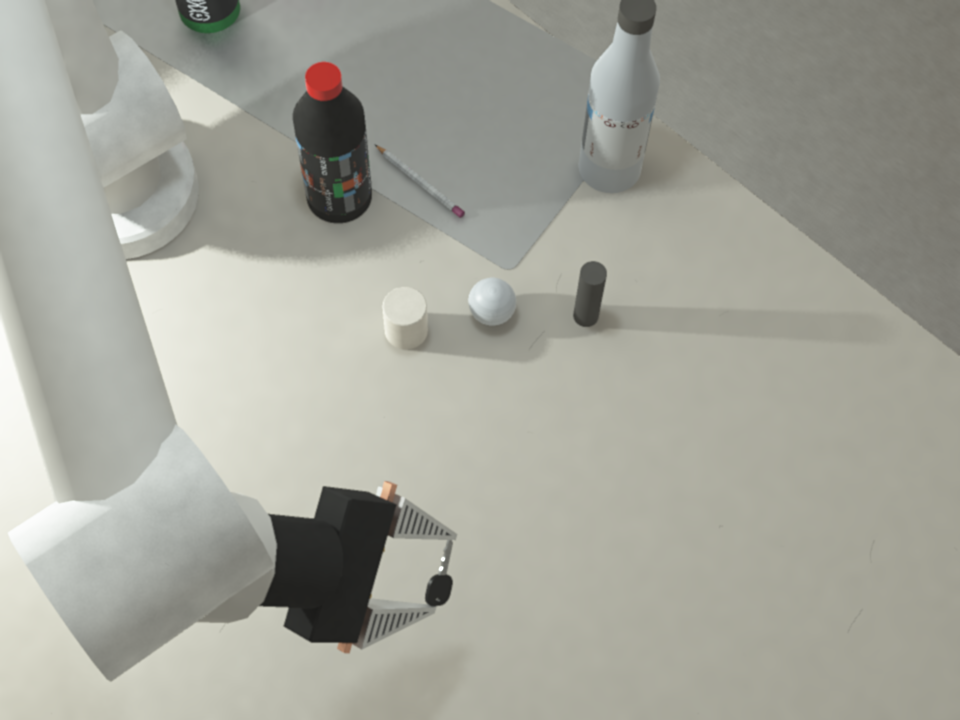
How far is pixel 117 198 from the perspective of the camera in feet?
4.139

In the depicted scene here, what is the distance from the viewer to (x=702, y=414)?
1.244 metres

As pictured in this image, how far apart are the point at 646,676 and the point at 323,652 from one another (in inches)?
10.28

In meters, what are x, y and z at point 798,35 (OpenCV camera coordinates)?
(0.522, -0.532, 2.325)

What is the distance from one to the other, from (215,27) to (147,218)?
24.3cm

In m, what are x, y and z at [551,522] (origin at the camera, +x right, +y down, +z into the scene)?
(0.060, 0.137, 1.198)

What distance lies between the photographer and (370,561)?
983 millimetres

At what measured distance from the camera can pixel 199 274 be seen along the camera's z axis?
51.05 inches

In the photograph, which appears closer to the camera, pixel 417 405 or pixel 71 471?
pixel 71 471

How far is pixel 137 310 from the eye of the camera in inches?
34.63

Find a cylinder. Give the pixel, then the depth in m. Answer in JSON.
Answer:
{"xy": [405, 317], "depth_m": 1.227}

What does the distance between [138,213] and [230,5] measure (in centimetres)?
25.4

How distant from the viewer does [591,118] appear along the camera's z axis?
4.134 ft

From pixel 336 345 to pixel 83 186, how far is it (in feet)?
1.386

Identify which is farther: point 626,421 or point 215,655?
point 626,421

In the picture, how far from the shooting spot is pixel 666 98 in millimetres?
2266

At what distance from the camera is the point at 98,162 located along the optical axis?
118.5 cm

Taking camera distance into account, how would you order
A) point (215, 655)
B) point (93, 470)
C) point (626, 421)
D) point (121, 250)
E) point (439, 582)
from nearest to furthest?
point (93, 470)
point (121, 250)
point (439, 582)
point (215, 655)
point (626, 421)
